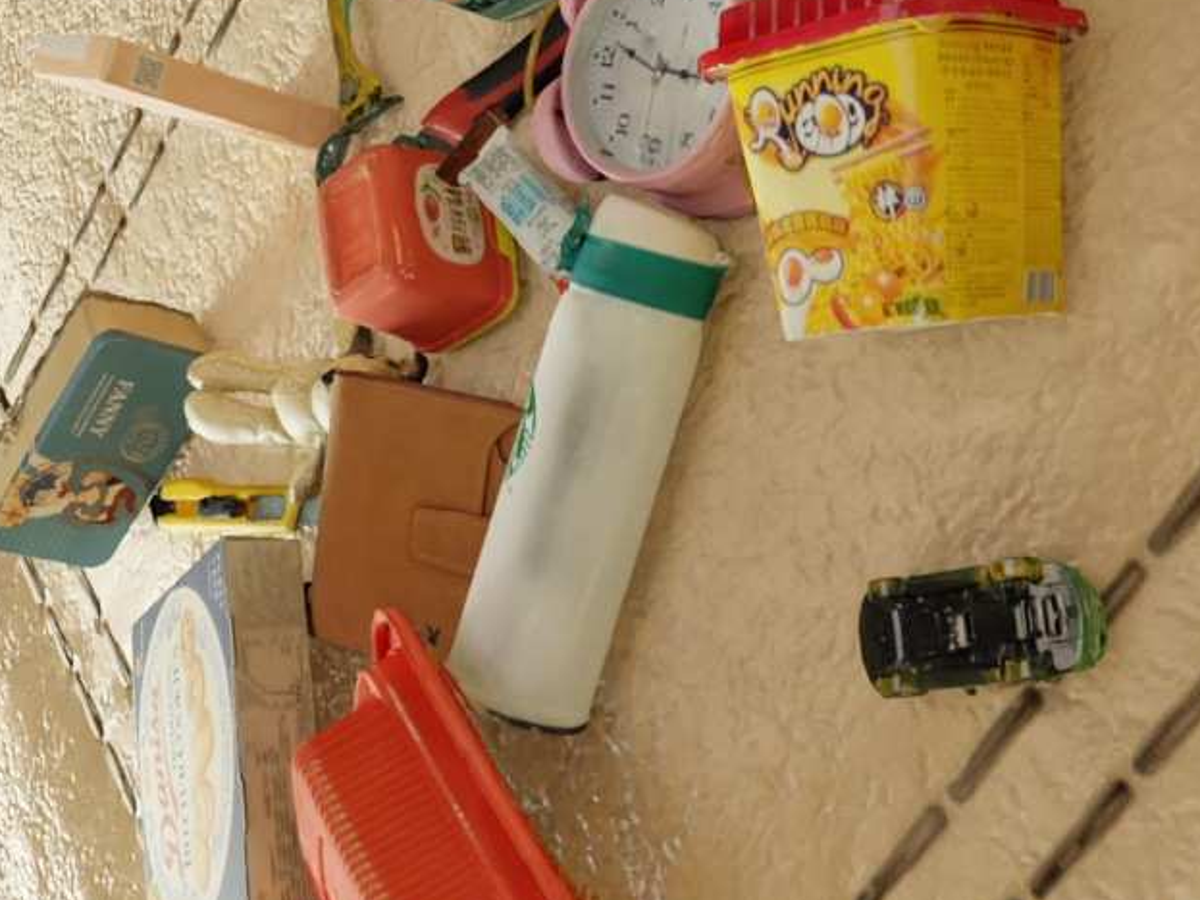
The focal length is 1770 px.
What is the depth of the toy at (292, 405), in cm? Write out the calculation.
Opposite edges: (187, 374), (425, 374)
Physical size across the line of sight ≈ 12.5 cm
Size in the image = 425 - 187 = 238 px
Distance = focal length * physical size / size in the image = 1770 * 12.5 / 238 = 93.0 cm
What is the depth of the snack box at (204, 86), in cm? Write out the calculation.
Opposite edges: (38, 44), (334, 133)
Physical size across the line of sight ≈ 17.1 cm
Size in the image = sqrt((334 - 38)^2 + (133 - 44)^2) = 309 px
Distance = focal length * physical size / size in the image = 1770 * 17.1 / 309 = 98.0 cm
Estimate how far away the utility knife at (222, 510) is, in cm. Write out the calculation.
Opposite edges: (148, 504), (318, 510)
Physical size across the line of sight ≈ 9.6 cm
Size in the image = sqrt((318 - 148)^2 + (510 - 504)^2) = 170 px
Distance = focal length * physical size / size in the image = 1770 * 9.6 / 170 = 100.0 cm
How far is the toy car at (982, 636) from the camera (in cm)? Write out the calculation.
Opposite edges: (860, 643), (1104, 610)
Physical size across the line of sight ≈ 8.6 cm
Size in the image = sqrt((1104 - 860)^2 + (643 - 610)^2) = 246 px
Distance = focal length * physical size / size in the image = 1770 * 8.6 / 246 = 61.9 cm
